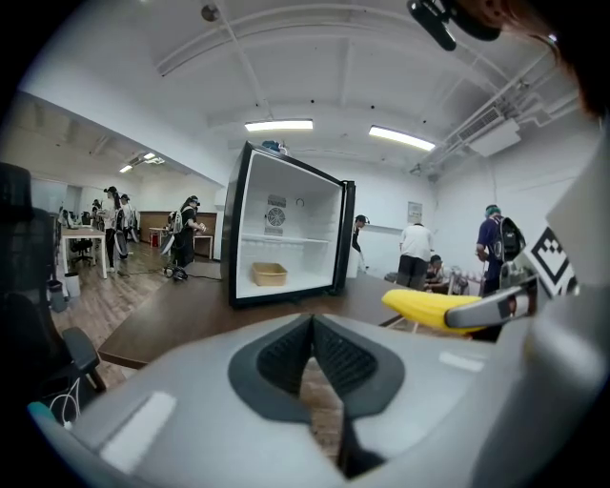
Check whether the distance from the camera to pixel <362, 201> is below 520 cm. Yes.
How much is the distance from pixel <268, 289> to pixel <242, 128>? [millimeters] 3660 mm.
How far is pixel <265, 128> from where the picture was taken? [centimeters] 214.5 cm.
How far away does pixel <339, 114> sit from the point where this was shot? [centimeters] 214.9 cm.
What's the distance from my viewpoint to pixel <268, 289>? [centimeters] 45.7 cm.
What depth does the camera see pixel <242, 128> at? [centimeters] 252.6 cm.
